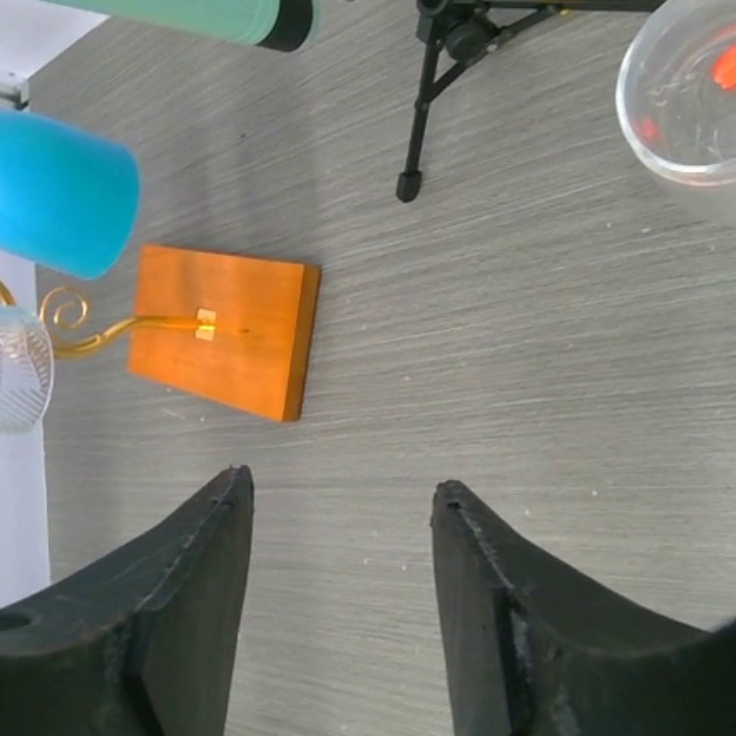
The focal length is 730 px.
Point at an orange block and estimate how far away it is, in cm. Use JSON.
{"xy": [238, 367], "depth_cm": 58.0}
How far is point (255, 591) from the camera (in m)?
0.602
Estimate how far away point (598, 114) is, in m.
0.410
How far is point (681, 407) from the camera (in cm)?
38.4
